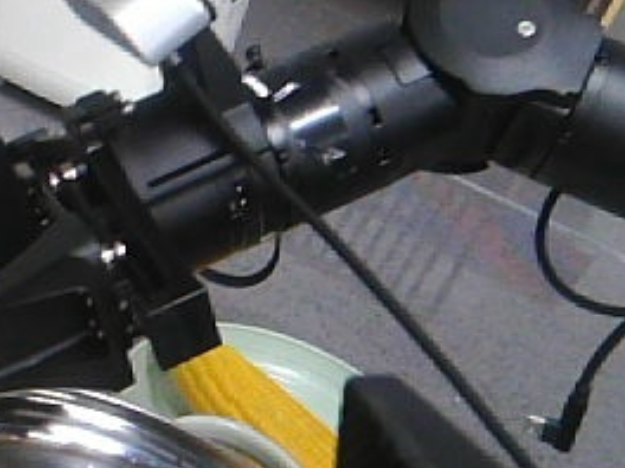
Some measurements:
Need the camera-distance difference: point (346, 24) minus point (488, 98).
Roughly 96.8 centimeters
What distance is point (95, 1) from the camera at?
Roughly 34.2 centimeters
How do point (472, 223) and point (524, 353) compare, which is closer to the camera?
Point (524, 353)
Along the optical axis, what's the offset from point (564, 69) to point (242, 39)?
Roughly 81.9 centimeters
Quick check: how far is point (524, 353) from point (564, 69)?
Roughly 51.0 centimeters
How far apart, point to point, are point (472, 223) and point (242, 39)?
Roughly 33.7 centimeters
